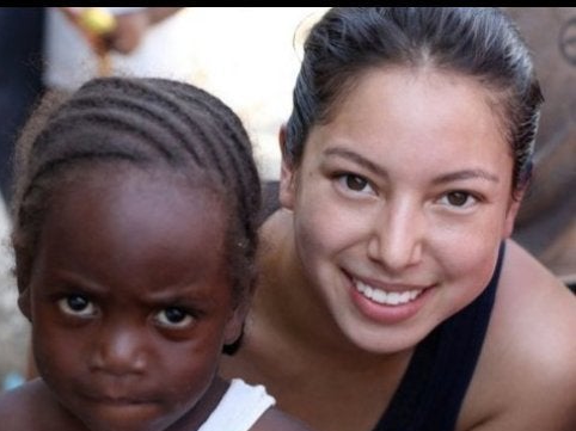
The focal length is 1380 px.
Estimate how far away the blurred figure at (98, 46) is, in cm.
272.9
